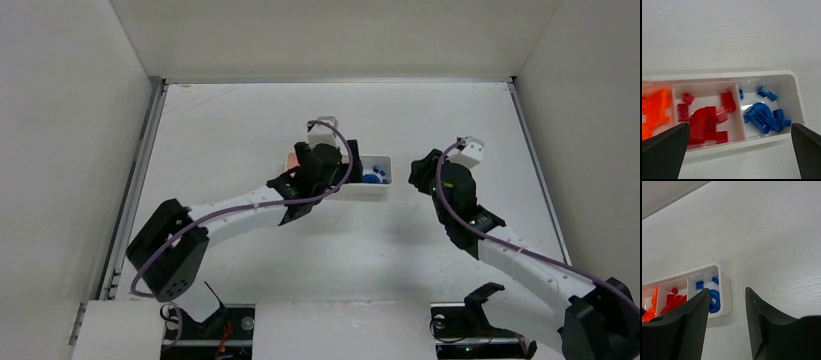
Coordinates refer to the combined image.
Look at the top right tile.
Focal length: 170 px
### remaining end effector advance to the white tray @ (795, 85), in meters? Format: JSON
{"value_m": 0.111}

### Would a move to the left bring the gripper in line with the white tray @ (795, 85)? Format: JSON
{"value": false}

